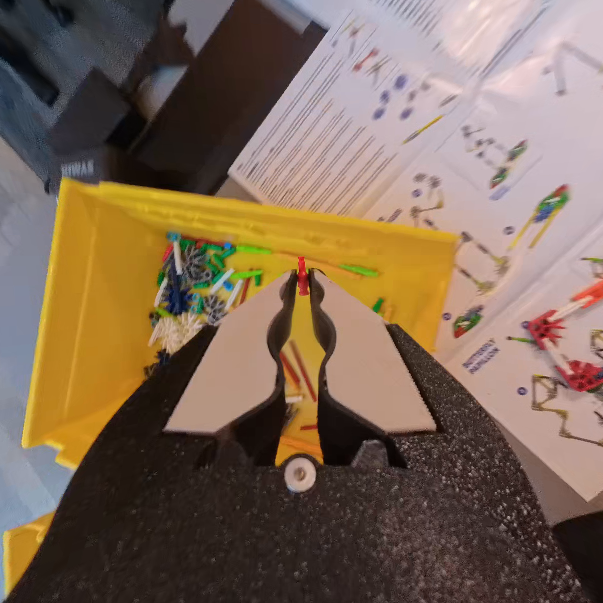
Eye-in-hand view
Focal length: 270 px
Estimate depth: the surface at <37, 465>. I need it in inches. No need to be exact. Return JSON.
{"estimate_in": 51}
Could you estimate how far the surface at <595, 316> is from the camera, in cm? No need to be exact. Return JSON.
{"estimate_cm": 21}
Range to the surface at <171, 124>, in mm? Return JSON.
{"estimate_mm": 304}
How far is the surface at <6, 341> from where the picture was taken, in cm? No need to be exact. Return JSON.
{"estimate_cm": 133}
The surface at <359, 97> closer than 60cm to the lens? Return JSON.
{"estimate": true}
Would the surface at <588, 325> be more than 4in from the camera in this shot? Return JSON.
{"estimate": true}
